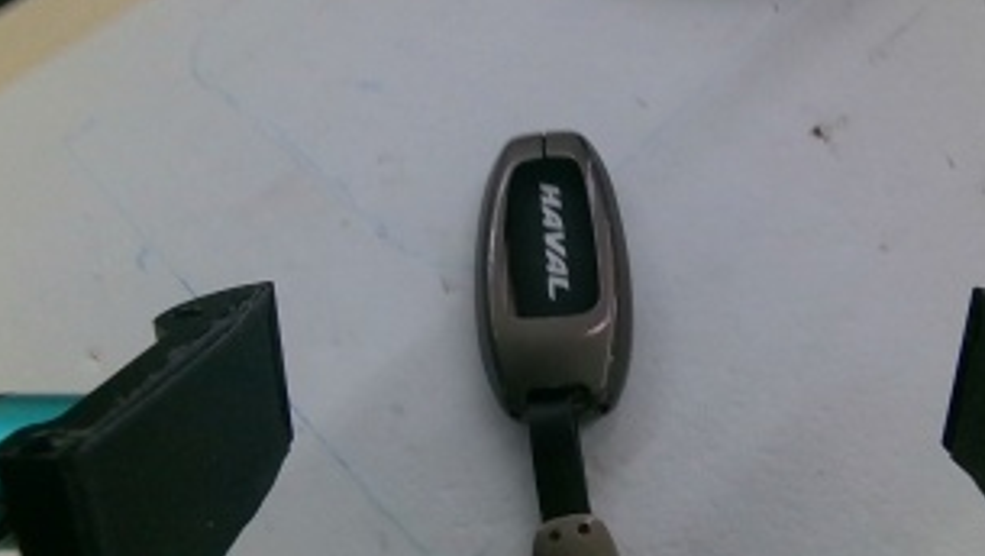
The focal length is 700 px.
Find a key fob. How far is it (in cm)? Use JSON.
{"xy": [553, 276], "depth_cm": 18.7}
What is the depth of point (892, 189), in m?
0.209
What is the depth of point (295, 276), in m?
0.217
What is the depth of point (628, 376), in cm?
18.9
